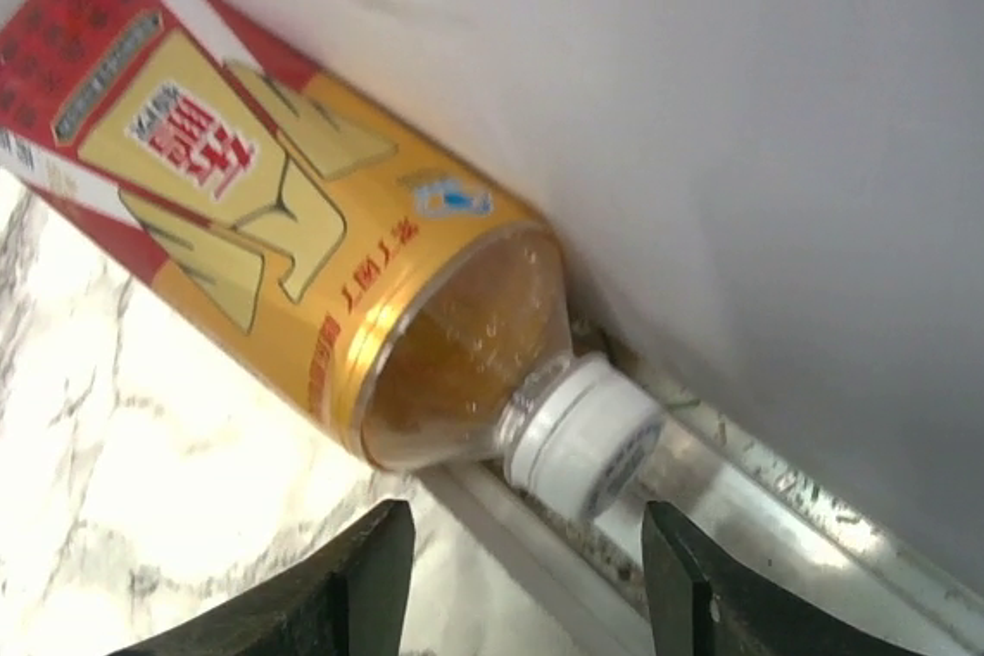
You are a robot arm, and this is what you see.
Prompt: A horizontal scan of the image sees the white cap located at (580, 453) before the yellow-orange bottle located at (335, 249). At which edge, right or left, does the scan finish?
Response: left

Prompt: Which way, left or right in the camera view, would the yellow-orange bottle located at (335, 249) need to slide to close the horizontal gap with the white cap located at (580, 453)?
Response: right

